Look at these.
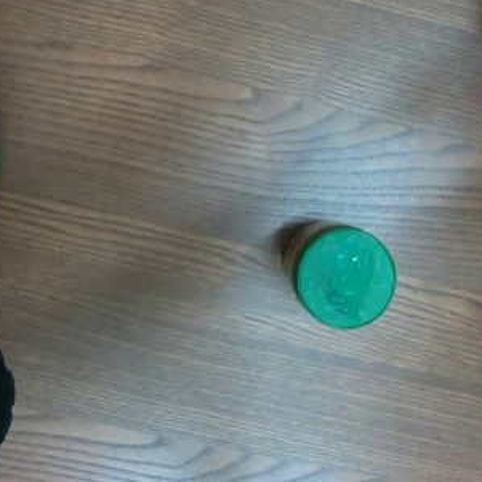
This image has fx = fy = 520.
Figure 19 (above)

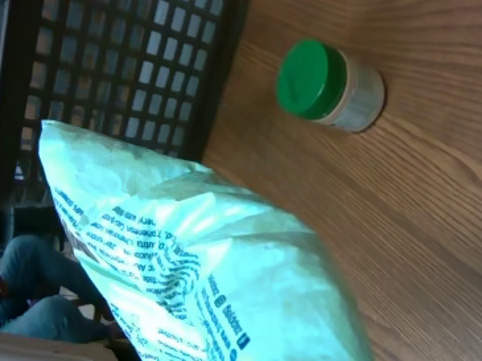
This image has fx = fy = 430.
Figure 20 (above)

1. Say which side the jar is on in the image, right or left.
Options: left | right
right
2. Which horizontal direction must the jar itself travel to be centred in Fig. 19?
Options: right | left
left
